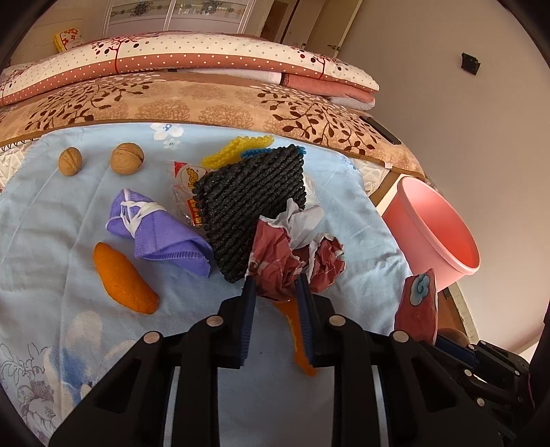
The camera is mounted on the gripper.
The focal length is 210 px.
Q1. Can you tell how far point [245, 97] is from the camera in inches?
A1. 15.7 in

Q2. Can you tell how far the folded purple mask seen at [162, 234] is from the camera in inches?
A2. 4.8 in

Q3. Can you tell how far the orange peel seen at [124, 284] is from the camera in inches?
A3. 4.2 in

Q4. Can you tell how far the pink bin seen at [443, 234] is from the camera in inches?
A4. 14.1 in

